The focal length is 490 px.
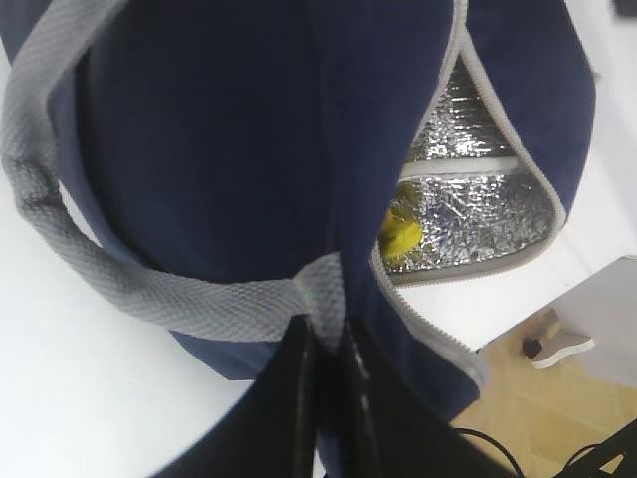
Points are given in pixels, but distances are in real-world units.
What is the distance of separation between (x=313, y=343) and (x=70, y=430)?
22.1 cm

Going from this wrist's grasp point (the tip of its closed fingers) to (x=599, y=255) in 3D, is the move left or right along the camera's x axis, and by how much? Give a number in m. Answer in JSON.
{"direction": "right", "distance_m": 0.247}

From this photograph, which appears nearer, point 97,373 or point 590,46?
point 97,373

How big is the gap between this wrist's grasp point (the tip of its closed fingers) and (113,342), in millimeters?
190

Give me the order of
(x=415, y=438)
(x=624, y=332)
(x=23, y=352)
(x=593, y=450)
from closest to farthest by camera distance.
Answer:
(x=415, y=438)
(x=23, y=352)
(x=593, y=450)
(x=624, y=332)

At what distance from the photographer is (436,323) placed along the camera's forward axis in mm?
360

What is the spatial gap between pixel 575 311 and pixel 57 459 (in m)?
1.445

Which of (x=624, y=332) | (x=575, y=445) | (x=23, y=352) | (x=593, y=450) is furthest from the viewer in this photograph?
(x=575, y=445)

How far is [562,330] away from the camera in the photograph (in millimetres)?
1498

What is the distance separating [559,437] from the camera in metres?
1.532

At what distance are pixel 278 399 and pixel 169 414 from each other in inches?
9.03

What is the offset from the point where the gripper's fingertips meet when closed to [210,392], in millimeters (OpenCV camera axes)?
(-66, 69, 170)

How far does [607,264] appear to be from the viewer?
44.5 cm

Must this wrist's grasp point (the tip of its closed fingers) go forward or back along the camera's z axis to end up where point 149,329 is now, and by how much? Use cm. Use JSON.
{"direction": "forward", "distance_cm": 15.6}

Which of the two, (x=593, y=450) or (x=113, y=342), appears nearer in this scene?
(x=113, y=342)

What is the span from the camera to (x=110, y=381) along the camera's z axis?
0.879 ft

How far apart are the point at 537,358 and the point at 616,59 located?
1217mm

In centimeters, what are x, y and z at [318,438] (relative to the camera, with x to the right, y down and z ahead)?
(0.0, 4.5, 10.3)

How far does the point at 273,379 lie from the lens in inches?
3.42

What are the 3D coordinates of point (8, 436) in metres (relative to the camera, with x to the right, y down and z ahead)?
(-0.156, 0.107, 0.247)

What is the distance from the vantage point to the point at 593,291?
129.7 cm

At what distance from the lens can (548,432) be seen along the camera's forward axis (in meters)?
1.513

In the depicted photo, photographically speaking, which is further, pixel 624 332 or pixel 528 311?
pixel 624 332

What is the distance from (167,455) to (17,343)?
0.334 feet

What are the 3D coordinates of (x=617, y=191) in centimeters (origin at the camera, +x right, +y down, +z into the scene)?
(27.2, -2.8, 45.0)

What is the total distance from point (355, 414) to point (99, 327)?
8.94 inches

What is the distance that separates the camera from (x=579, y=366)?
1550 mm
